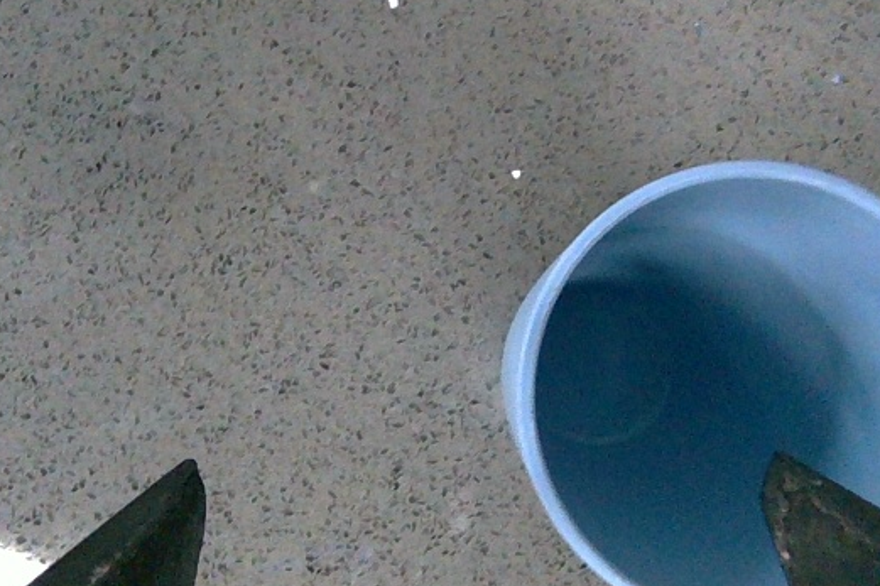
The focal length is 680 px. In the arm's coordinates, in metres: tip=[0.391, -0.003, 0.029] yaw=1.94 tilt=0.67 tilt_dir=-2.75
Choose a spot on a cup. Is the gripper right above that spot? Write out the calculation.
Cup: at (622, 374)
Spot straight below the gripper: (439, 458)
Error right in the image ≈ 0.057 m
Error up in the image ≈ 0.028 m
Image right, in the arm's axes = (cos(yaw), sin(yaw)) = (cos(1.94), sin(1.94)) = (-0.361, 0.933)
Image up, in the arm's axes = (-sin(yaw), cos(yaw)) = (-0.933, -0.361)
Move = error right × image right + error up × image up = 0.057 × (-0.361, 0.933) + 0.028 × (-0.933, -0.361) = (-0.047, 0.043) m
Goal = tip + move = (0.391, -0.003) + (-0.047, 0.043) = (0.344, 0.040) m
Length of the move = √((-0.047)² + 0.043²) = 0.064 m
Lined up (within 0.02 m)? 0.064 ≥ 0.02, so no
